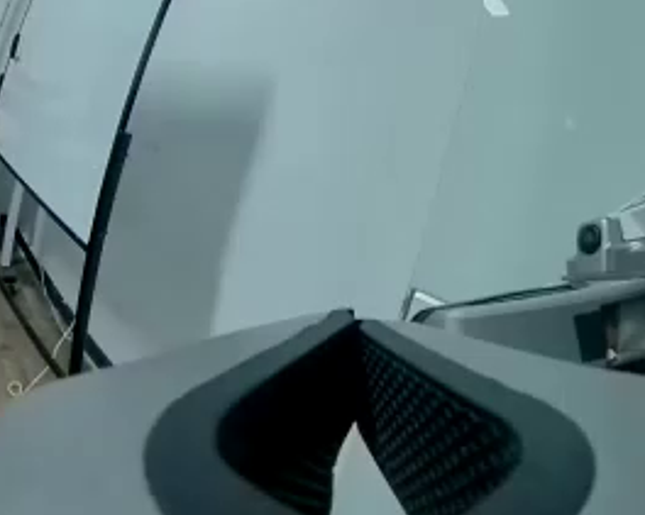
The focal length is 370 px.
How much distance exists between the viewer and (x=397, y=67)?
81.1cm

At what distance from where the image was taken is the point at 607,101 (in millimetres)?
541

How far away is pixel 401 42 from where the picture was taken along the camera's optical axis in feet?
2.615

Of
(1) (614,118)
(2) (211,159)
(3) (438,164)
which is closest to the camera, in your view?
(1) (614,118)

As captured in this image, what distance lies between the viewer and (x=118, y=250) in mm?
1538

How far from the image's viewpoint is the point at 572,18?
541mm

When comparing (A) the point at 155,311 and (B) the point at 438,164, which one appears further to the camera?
(A) the point at 155,311

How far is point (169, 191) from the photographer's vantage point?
1.317m

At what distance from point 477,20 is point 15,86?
1.781m

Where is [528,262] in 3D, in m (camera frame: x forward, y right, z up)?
(0.673, 0.399, -0.027)

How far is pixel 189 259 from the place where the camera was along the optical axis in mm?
1260

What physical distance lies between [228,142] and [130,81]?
0.405m

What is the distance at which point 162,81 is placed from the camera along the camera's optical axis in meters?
1.364

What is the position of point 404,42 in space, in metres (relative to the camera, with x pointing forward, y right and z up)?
(0.793, 0.203, 0.529)

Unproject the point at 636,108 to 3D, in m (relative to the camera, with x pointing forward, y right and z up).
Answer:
(0.510, 0.591, 0.239)

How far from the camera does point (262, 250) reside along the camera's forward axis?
1.080m

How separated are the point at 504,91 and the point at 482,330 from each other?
0.694 metres

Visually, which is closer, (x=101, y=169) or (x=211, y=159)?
(x=101, y=169)

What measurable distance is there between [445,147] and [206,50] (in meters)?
0.998

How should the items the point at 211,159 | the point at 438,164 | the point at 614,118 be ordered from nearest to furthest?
the point at 614,118 < the point at 438,164 < the point at 211,159

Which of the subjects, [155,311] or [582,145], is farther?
[155,311]

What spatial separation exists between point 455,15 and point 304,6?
502mm

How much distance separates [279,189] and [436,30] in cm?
60.4
